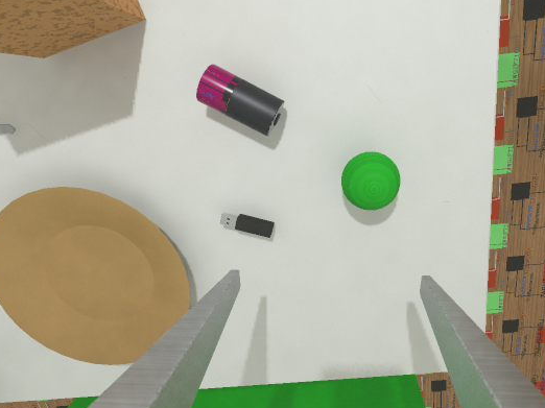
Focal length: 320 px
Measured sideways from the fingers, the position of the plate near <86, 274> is 20.1 cm left.
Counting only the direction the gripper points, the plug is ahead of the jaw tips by 6.4 cm.
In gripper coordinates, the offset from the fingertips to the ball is 2.5 cm right, 4.8 cm up and 3.8 cm forward.
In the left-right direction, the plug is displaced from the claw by 6.2 cm left.
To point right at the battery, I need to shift 5.7 cm left and 9.5 cm up.
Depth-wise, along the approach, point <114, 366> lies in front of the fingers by 7.1 cm.
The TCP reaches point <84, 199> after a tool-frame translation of 17.9 cm left, 2.5 cm up and 5.9 cm forward.
